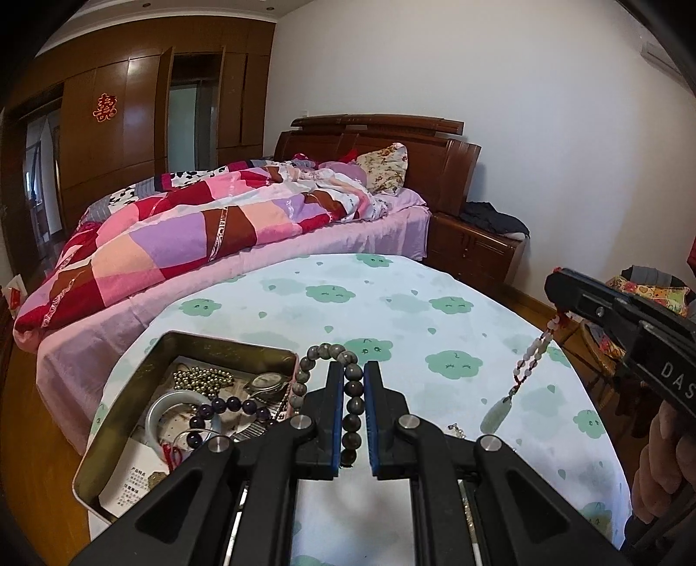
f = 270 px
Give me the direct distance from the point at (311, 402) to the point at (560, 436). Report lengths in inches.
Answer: 10.9 in
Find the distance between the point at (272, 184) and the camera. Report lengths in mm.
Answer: 1130 mm
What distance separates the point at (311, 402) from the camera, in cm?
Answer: 9.1 cm
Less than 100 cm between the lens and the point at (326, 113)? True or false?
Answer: false
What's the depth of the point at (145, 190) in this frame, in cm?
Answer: 126.5 cm
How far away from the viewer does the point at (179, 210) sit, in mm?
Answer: 805 mm
